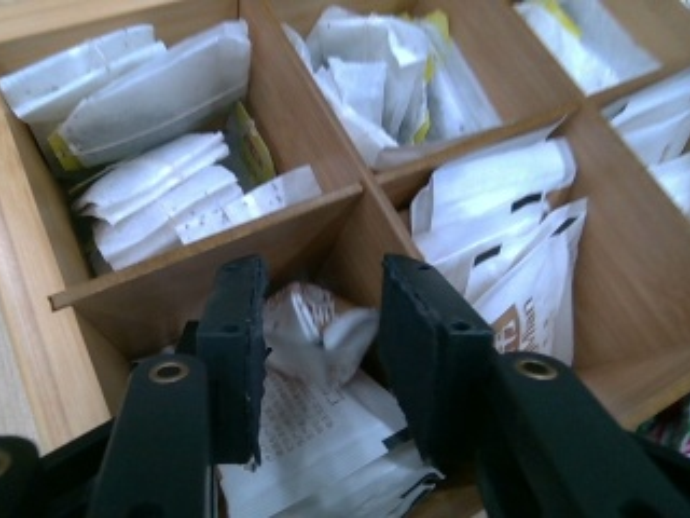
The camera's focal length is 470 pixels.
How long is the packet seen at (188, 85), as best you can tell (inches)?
2.4
